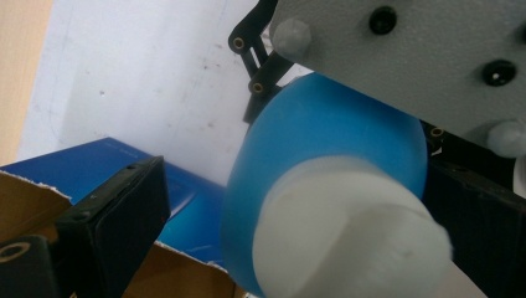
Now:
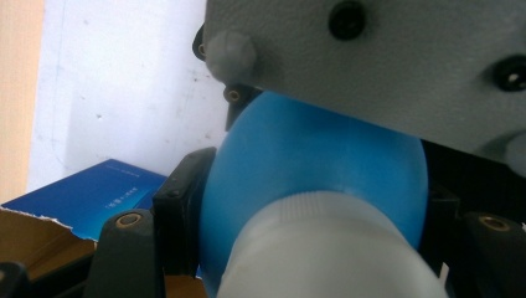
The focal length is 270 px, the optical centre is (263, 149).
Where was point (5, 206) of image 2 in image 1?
[3, 169]
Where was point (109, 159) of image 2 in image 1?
[107, 137]
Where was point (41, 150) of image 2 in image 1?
[36, 121]
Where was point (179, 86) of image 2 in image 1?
[188, 71]
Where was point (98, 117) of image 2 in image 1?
[101, 93]
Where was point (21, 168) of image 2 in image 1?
[12, 137]
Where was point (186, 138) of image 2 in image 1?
[189, 124]
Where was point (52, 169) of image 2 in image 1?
[46, 142]
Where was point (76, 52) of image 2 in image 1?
[86, 25]
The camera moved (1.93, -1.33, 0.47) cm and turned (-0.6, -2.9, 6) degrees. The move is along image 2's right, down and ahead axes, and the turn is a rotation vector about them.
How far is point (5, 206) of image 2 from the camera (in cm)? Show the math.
Same point in image 1: (3, 169)
Lens distortion: small
Corrected for the turn = (3, 169) rotated by (0.6, 2.9, -6) degrees = (32, 190)
Disparity in x = 32 - 5 = 27 px
Pixels from centre = 32 - 263 = -231 px
Depth = (focal length * move right - pixels from centre * move ahead) / disparity = (270 * 1.93 - (-231) * 0.47) / 27 = (521.1 - (-108.57)) / 27 = 629.67 / 27 = 23.3 cm
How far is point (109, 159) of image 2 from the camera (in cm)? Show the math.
Same point in image 1: (107, 137)
Lens distortion: small
Corrected for the turn = (107, 137) rotated by (0.6, 2.9, -6) degrees = (124, 150)
Disparity in x = 124 - 109 = 15 px
Pixels from centre = 124 - 263 = -139 px
Depth = (focal length * move right - pixels from centre * move ahead) / disparity = (270 * 1.93 - (-139) * 0.47) / 15 = (521.1 - (-65.33)) / 15 = 586.43 / 15 = 39.1 cm
